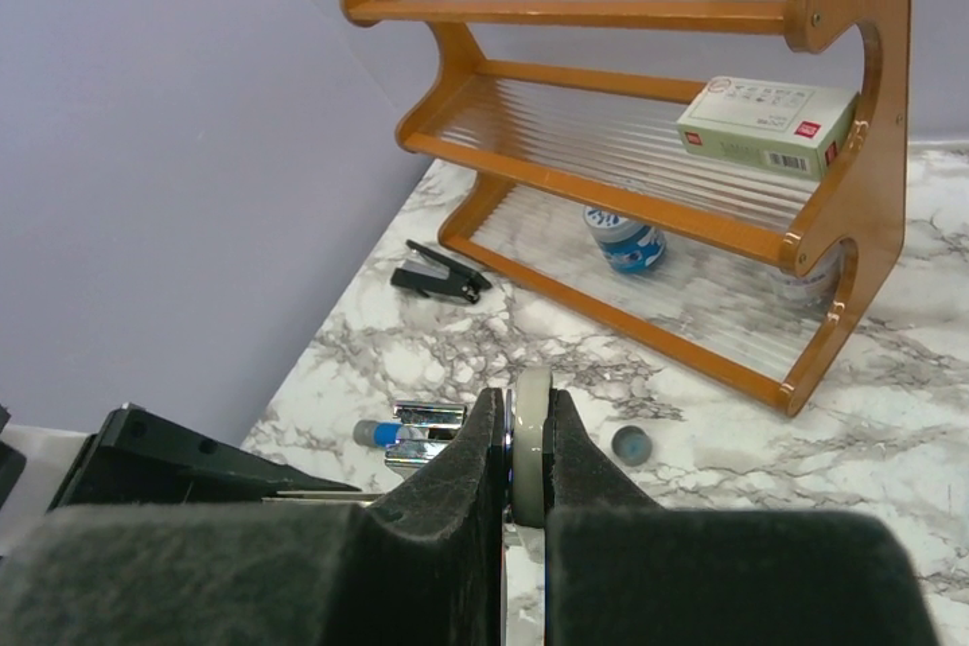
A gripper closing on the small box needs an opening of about 62 mm.
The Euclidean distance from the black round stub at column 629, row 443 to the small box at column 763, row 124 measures 277 mm.
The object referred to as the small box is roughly 115 mm long.
